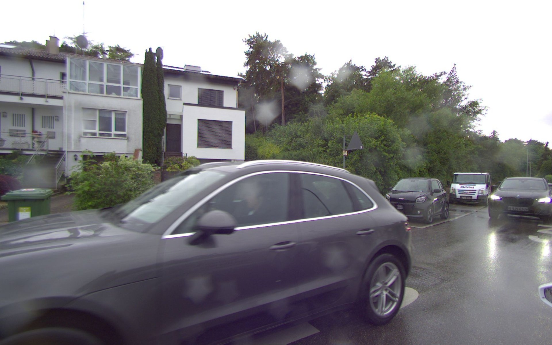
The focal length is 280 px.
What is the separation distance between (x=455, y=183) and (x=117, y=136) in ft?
68.1

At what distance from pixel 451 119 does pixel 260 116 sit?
21426mm

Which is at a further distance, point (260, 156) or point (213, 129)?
point (260, 156)

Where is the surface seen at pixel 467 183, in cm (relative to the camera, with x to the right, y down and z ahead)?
(1154, 55, 1721)

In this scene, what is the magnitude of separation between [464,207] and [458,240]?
196cm

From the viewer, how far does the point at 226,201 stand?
365cm

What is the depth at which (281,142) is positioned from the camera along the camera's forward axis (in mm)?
20619

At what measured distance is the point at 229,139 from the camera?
19.2 metres

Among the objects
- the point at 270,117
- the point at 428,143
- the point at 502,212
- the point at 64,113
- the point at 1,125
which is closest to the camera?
the point at 502,212

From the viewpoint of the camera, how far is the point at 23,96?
54.1 ft

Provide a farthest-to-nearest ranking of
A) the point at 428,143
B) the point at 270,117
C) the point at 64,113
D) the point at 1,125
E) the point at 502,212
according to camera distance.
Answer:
the point at 270,117 → the point at 428,143 → the point at 1,125 → the point at 64,113 → the point at 502,212

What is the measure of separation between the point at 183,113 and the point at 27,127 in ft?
32.0

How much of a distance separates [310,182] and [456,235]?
1784 cm

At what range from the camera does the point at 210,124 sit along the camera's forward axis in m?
18.8

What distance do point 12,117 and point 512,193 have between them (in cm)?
2658

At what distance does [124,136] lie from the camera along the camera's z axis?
56.0 ft

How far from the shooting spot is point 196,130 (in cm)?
1850

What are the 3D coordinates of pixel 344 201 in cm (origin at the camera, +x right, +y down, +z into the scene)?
(66, 26, 283)

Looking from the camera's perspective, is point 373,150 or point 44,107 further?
point 44,107

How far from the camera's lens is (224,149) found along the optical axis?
19.0 meters

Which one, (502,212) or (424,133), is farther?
(424,133)

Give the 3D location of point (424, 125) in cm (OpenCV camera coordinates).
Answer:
(1145, -368, 2210)

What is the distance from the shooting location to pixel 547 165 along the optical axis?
39267mm
